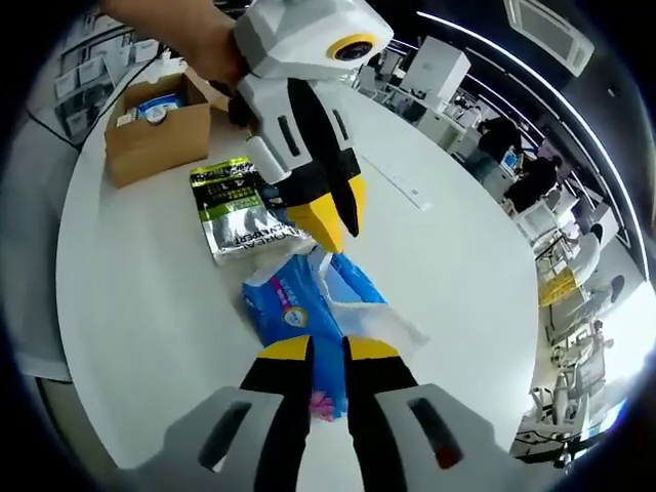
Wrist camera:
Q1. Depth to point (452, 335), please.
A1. ~22.8 centimetres

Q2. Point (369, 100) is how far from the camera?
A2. ~91.1 centimetres

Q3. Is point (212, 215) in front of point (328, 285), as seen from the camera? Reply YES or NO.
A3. NO

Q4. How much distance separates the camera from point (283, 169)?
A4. ~11.1 centimetres

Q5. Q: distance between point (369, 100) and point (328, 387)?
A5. ~115.3 centimetres

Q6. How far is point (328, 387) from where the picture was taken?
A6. ~12.1 centimetres

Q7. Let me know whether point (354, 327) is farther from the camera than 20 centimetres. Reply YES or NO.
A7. NO

